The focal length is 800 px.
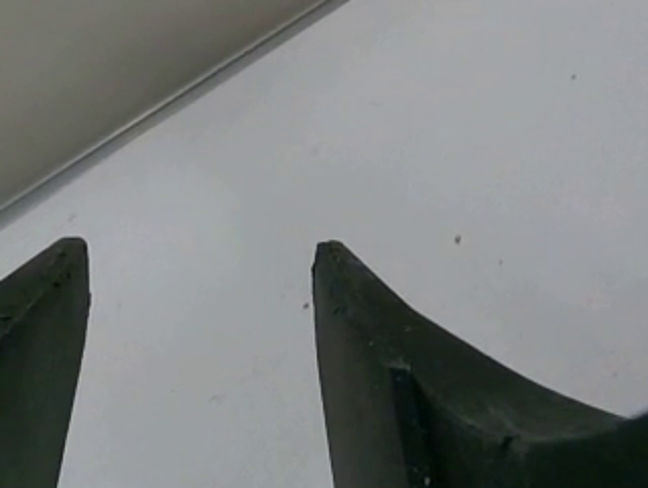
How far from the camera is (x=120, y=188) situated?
0.614m

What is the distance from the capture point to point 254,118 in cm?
61.1

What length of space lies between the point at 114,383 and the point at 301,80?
0.281 meters

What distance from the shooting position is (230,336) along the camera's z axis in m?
0.464

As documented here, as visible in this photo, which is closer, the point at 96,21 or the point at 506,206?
the point at 506,206

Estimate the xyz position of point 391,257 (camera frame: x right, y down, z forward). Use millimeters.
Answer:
(37, 7, 462)

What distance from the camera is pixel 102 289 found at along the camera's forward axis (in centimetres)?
53.7

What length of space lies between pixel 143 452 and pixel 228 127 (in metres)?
0.277

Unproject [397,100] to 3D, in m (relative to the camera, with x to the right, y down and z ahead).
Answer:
(0.050, -0.100, 0.561)

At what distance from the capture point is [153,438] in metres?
0.434

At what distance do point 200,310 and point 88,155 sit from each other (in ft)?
0.883

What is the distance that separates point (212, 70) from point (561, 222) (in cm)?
38.7

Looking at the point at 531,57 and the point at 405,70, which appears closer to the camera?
the point at 531,57

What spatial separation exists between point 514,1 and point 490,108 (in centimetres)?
12.2

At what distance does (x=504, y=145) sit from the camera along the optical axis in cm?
49.0

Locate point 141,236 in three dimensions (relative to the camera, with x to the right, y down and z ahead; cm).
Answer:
(-13.0, -0.5, 56.2)

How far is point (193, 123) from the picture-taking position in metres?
0.642

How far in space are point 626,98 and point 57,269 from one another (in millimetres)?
431

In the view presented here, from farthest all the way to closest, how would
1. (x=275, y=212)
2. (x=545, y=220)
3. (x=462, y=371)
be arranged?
(x=275, y=212)
(x=545, y=220)
(x=462, y=371)

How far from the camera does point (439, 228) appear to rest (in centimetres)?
46.4

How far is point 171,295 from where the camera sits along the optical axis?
50.6 centimetres

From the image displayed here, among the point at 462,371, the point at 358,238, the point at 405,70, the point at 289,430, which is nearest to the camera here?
the point at 462,371

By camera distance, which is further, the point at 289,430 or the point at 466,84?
the point at 466,84
